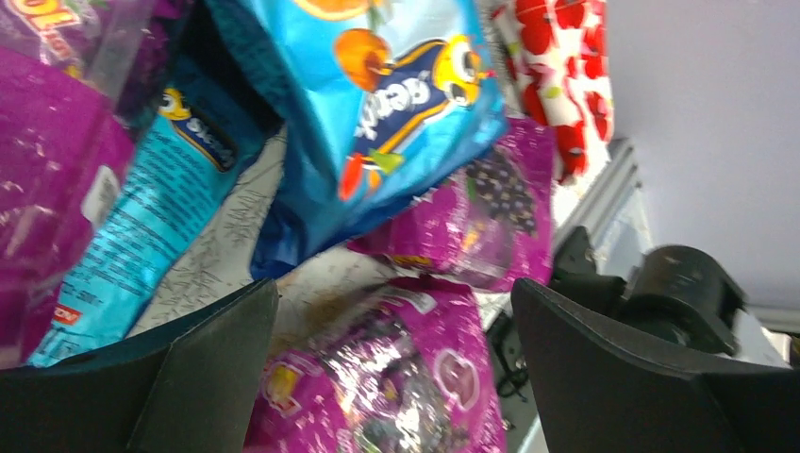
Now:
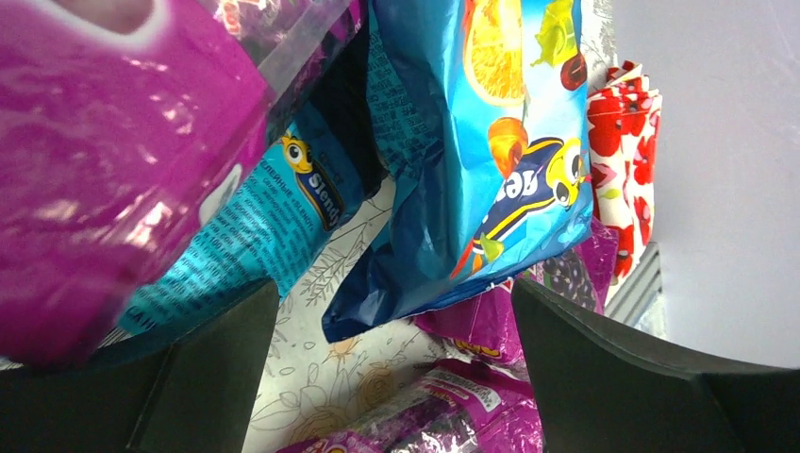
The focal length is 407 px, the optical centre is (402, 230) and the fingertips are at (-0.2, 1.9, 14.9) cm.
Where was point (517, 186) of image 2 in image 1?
[402, 97]
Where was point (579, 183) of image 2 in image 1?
[480, 80]
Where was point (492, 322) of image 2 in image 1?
[413, 231]
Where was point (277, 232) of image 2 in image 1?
[161, 179]
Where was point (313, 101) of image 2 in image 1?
[185, 51]
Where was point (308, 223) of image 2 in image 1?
[197, 166]
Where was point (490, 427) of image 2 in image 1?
[424, 326]
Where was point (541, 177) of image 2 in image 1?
[430, 83]
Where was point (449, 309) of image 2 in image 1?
[375, 230]
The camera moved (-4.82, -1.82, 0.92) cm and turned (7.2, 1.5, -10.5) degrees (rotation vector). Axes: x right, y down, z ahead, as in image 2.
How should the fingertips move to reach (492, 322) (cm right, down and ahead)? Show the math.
In image 1: (413, 231)
Lens distortion: small
Without the rotation = (413, 231) rotated by (-7.2, -1.5, 10.5) degrees = (397, 283)
Shift in x = 397 - 492 = -95 px
Pixels from centre = 397 - 402 = -5 px
Depth = (focal length * move right - pixels from centre * move ahead) / shift = (407 * (-4.82) - (-5) * 0.92) / (-95) = (-1961.74 - (-4.6)) / (-95) = -1957.14 / (-95) = 20.6 cm
Right of the camera = (x - centre x) * depth / focal length = (492 - 402) * 20.6 / 407 = 4.6 cm
Down from the camera = (y - centre y) * depth / focal length = (322 - 230) * 20.6 / 407 = 4.7 cm
From the fingertips = (right, down, depth) - fingertips = (4.6, 4.7, 20.6) - (-0.2, 1.9, 14.9) = (4.8, 2.8, 5.7) cm
Would closing now pinch that exact spot? no
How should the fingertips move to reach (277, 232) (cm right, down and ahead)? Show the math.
In image 1: (161, 179)
Lens distortion: small
Without the rotation = (161, 179) rotated by (-7.2, -1.5, 10.5) degrees = (159, 186)
Shift in x = 159 - 277 = -118 px
Pixels from centre = 159 - 402 = -243 px
Depth = (focal length * move right - pixels from centre * move ahead) / shift = (407 * (-4.82) - (-243) * 0.92) / (-118) = (-1961.74 - (-223.56)) / (-118) = -1738.18 / (-118) = 14.7 cm
Right of the camera = (x - centre x) * depth / focal length = (277 - 402) * 14.7 / 407 = -4.5 cm
Down from the camera = (y - centre y) * depth / focal length = (232 - 230) * 14.7 / 407 = 0.1 cm
From the fingertips = (right, down, depth) - fingertips = (-4.5, 0.1, 14.7) - (-0.2, 1.9, 14.9) = (-4.3, -1.8, -0.2) cm
Would closing now pinch that exact spot? maybe
